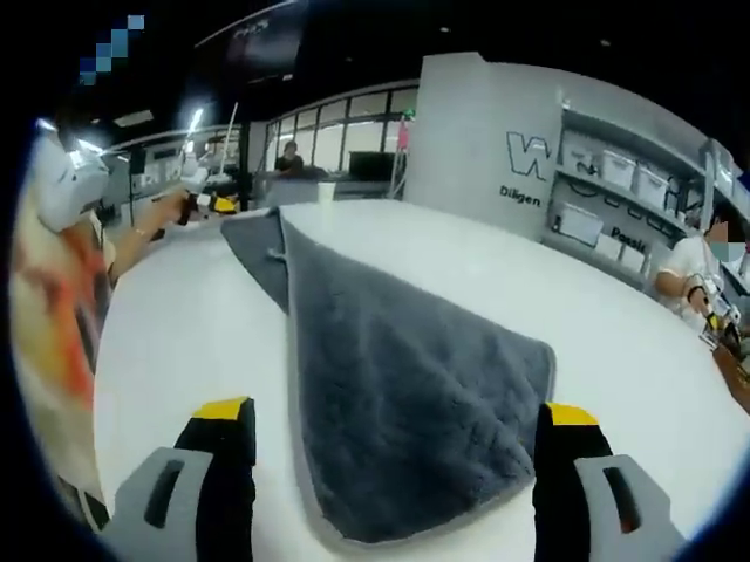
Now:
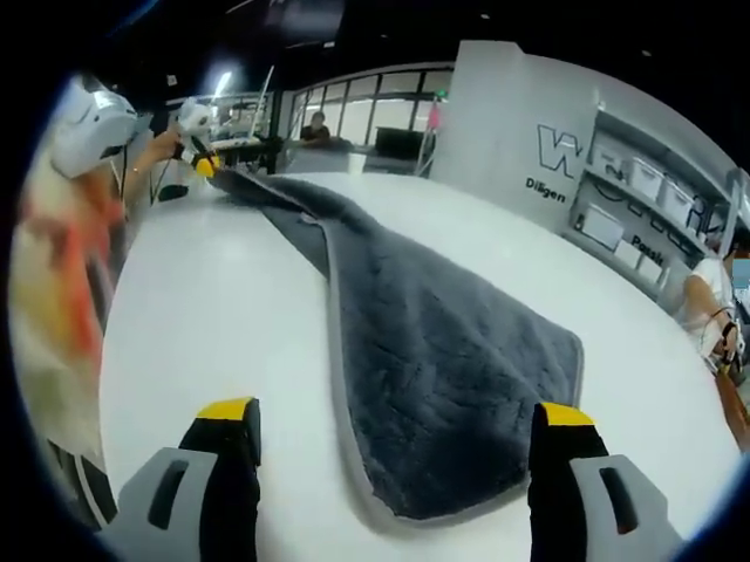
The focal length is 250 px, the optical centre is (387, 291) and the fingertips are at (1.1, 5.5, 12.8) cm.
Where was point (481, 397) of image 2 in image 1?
[431, 425]
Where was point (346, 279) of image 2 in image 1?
[304, 317]
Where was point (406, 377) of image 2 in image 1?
[358, 409]
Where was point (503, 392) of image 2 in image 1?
[455, 419]
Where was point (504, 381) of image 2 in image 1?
[456, 407]
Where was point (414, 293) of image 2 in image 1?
[366, 327]
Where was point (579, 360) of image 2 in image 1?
[551, 371]
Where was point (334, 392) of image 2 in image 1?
[291, 425]
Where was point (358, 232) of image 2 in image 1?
[317, 268]
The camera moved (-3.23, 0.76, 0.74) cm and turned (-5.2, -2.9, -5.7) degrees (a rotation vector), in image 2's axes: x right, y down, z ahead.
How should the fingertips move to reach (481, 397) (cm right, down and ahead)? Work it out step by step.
In image 1: (431, 425)
Lens distortion: too large to triangulate
Estimated depth ≈ 14.8 cm
Right of the camera ≈ 6.3 cm
Down from the camera ≈ 7.1 cm
Offset = (right, down, depth) - fingertips = (6.3, 7.1, 14.8) - (1.1, 5.5, 12.8) = (5.2, 1.6, 2.0) cm
Between the fingers? no
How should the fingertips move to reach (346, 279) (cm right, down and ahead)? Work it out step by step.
In image 1: (304, 317)
Lens distortion: too large to triangulate
Estimated depth ≈ 24.6 cm
Right of the camera = (x - centre x) * depth / focal length = (346 - 387) * 24.6 / 250 = -4.0 cm
Down from the camera = (y - centre y) * depth / focal length = (279 - 291) * 24.6 / 250 = -1.2 cm
Offset = (right, down, depth) - fingertips = (-4.0, -1.2, 24.6) - (1.1, 5.5, 12.8) = (-5.1, -6.7, 11.8) cm
Between the fingers? no
